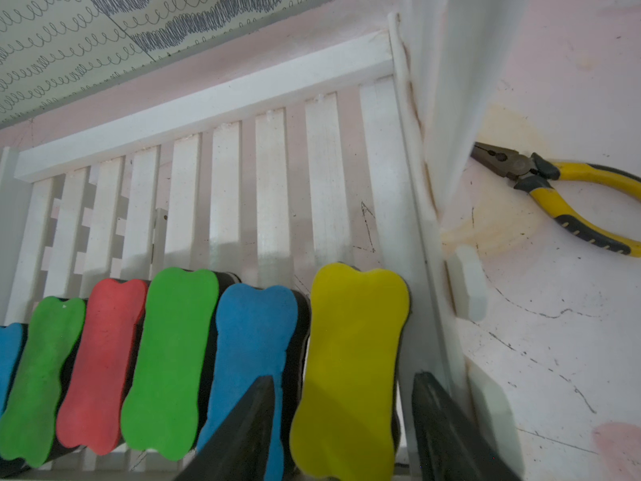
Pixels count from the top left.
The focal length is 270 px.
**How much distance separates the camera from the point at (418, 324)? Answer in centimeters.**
11.2 centimeters.

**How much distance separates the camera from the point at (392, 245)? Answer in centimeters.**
12.2 centimeters.

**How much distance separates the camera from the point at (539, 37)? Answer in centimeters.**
24.8 centimeters.

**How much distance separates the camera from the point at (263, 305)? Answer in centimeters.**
11.7 centimeters.

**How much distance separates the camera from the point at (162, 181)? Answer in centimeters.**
18.4 centimeters.

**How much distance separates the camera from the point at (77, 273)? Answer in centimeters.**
18.9 centimeters.

